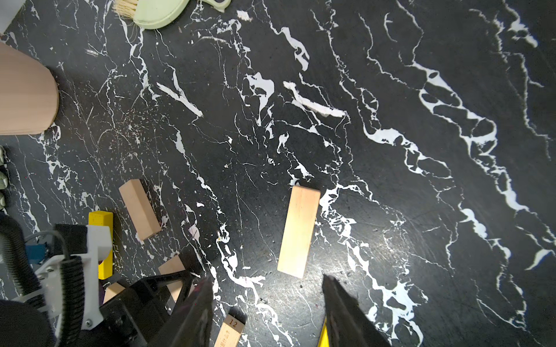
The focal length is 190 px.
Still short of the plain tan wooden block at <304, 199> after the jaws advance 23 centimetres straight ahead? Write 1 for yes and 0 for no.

0

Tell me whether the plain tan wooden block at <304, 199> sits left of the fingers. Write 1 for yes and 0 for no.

0

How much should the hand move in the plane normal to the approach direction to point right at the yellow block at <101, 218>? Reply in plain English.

The sideways and vertical offset from the gripper's axis to the yellow block at <101, 218> is 24.3 centimetres left and 8.8 centimetres down.

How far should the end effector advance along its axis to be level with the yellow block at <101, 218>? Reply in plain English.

In the gripper's forward direction, the gap from the tips to the yellow block at <101, 218> measures 15.9 centimetres.

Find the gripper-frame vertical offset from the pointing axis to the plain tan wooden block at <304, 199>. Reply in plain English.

For the arm to point straight at the plain tan wooden block at <304, 199>, its up/down shift in gripper coordinates is 2.3 centimetres down.

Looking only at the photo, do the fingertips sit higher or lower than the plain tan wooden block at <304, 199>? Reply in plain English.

The fingertips are lower in the photo.

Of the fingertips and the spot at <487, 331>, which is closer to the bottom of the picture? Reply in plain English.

The spot at <487, 331> is nearer the bottom of the picture than the fingertips.

